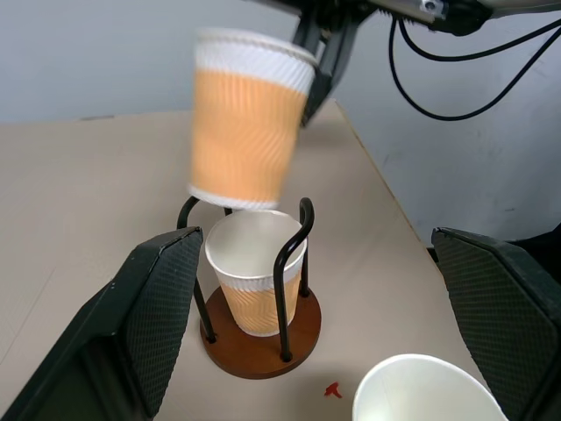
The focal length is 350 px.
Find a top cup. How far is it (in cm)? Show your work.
Position in the image: (254, 78)
Endpoints: (231, 207), (259, 34)
Size in pixels = sqrt((259 - 231)**2 + (207 - 34)**2) = 175 px
Physical size ~ 9.5 cm
Distance from the camera = focal length * physical size / size in pixels = 350 * 9.5 / 175 = 19.0 cm
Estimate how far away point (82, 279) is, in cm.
35.3
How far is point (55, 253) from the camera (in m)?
0.383
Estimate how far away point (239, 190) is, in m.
0.204
